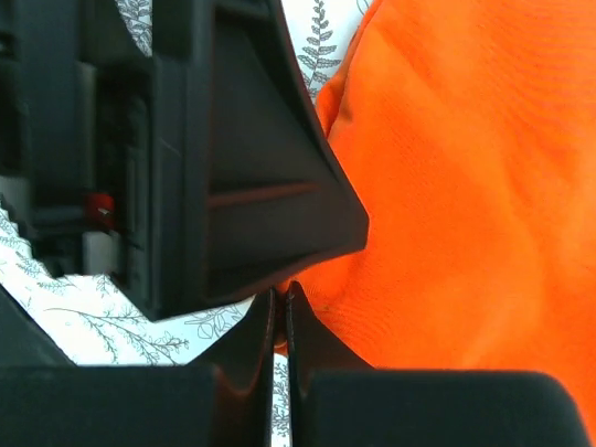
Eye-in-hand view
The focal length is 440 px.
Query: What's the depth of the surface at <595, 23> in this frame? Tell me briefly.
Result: 16.5 cm, roughly.
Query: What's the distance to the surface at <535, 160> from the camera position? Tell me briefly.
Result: 17.4 cm from the camera.
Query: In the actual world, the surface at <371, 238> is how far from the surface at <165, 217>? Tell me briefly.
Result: That's roughly 11.5 cm.
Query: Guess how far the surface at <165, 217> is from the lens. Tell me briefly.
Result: 8.1 cm from the camera.
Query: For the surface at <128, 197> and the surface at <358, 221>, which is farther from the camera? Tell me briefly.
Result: The surface at <358, 221>, by depth.
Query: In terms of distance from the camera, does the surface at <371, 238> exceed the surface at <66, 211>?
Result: Yes
